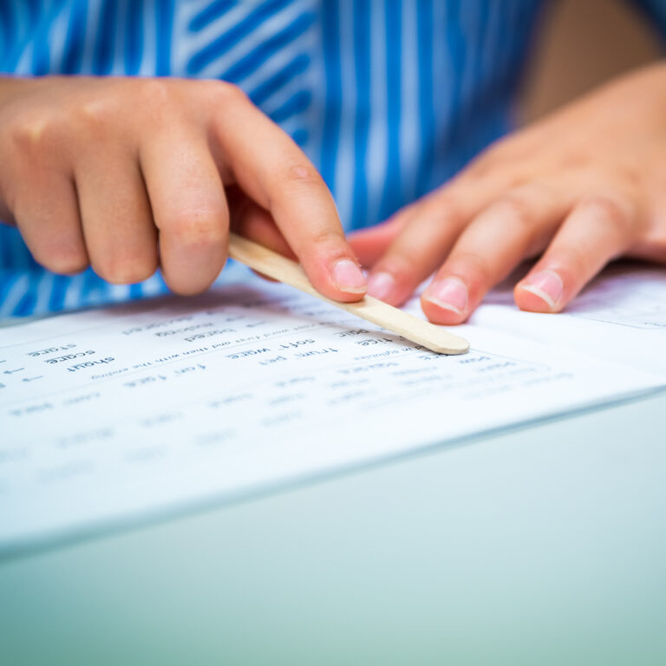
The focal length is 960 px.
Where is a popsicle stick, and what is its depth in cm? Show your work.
Pixel: (357, 308)
Opposite edges: (229, 245), (465, 351)
Apparent size = sqrt((465 - 229)^2 + (351 - 245)^2) = 259 px
True size ≈ 6.8 cm
Depth = focal length * true size / apparent size = 960 * 6.8 / 259 = 25.2 cm
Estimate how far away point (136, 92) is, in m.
0.276
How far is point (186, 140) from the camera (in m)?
0.266
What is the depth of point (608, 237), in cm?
29.5
